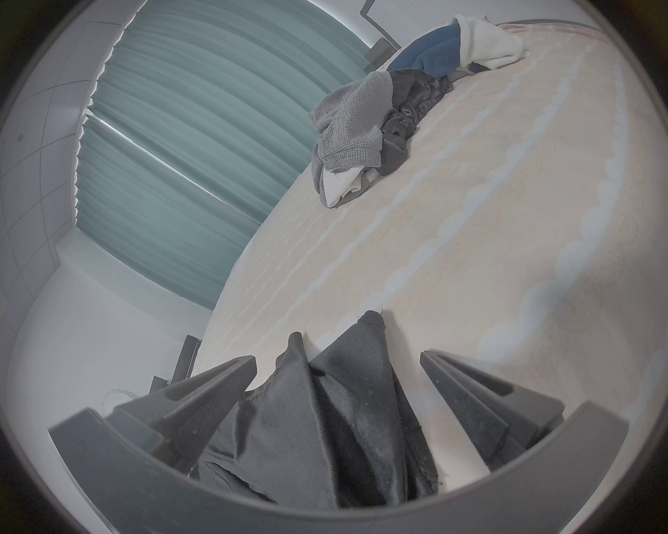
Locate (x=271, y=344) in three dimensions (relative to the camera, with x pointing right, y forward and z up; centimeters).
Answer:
(-8.4, 22.9, -10.8)

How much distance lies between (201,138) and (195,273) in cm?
151.4

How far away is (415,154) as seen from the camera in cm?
19.3

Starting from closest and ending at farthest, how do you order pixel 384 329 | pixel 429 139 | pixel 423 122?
pixel 384 329 → pixel 429 139 → pixel 423 122

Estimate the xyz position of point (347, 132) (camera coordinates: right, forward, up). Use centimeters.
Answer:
(1.8, 18.9, 16.3)

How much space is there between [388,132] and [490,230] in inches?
7.62

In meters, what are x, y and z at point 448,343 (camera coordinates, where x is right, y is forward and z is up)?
(0.063, 0.083, -0.042)

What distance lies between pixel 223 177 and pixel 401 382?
5.728ft

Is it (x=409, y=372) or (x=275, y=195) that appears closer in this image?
(x=409, y=372)

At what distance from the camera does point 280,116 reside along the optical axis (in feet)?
3.528

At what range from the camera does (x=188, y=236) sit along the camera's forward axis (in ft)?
5.136

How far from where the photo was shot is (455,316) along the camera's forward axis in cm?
8.7

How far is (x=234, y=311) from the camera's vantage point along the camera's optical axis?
52.2 centimetres

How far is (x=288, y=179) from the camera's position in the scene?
54.82 inches

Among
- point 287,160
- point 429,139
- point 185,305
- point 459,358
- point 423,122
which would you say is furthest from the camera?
point 185,305

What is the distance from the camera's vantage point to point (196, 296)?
2084 mm

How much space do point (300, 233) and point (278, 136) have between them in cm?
127.5

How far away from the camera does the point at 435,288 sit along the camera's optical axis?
10.5 centimetres

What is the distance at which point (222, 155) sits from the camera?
3.851 ft

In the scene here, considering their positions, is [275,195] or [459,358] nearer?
[459,358]

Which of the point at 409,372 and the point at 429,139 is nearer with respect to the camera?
the point at 409,372

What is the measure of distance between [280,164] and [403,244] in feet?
4.906

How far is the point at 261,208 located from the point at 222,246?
0.636 m
